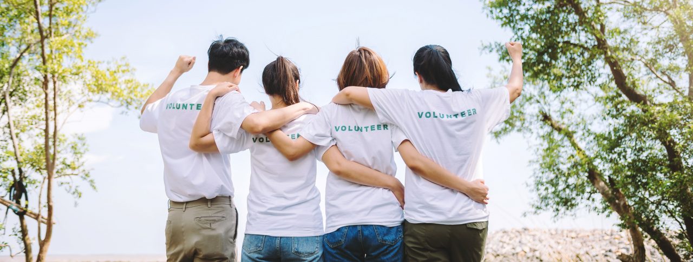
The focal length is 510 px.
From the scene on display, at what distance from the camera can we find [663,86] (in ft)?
23.7

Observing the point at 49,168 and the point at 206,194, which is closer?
the point at 206,194

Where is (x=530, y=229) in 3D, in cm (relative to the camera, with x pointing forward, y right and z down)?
(1291, 468, 252)

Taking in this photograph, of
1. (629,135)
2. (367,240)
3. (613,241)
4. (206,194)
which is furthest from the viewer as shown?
(613,241)

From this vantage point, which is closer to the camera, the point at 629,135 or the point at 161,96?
the point at 161,96

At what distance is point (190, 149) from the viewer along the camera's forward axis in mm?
2895

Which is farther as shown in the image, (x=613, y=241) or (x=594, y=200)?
(x=613, y=241)

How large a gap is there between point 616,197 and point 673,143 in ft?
3.71

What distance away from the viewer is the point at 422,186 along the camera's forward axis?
245 centimetres

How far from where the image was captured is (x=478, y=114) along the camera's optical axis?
8.39ft

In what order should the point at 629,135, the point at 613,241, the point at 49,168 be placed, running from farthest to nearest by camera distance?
the point at 613,241, the point at 49,168, the point at 629,135

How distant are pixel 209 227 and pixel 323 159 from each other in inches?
31.3

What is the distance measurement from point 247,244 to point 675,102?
6192 mm

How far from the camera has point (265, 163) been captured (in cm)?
268

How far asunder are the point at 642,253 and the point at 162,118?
24.2 ft

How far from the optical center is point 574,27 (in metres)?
7.32

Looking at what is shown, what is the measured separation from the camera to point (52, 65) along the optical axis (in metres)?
8.51

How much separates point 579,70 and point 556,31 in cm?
70

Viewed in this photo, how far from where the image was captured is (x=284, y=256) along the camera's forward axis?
8.32 feet

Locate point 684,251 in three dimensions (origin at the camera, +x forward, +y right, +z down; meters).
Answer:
(7.38, 4.92, 1.76)

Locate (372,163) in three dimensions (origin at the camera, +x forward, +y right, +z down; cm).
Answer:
(251, 13, 16)

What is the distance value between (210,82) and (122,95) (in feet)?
24.4

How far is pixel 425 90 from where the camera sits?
2568 mm
